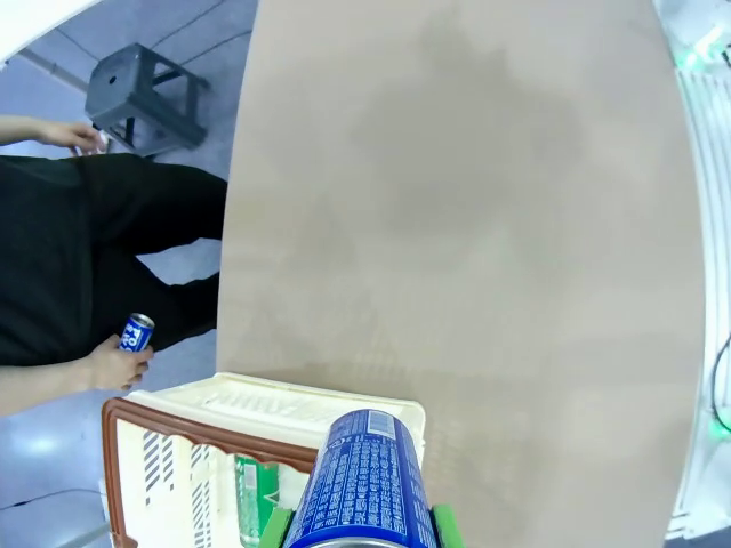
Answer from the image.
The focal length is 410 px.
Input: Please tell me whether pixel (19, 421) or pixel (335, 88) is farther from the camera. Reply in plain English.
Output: Pixel (19, 421), I'd say.
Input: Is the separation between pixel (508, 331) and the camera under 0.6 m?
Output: yes
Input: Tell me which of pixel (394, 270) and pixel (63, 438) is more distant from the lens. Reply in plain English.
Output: Pixel (63, 438).
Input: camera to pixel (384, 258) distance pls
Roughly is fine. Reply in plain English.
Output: I'd say 0.45 m.
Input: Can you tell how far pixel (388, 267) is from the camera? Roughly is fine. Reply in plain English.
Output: Close to 0.45 m.
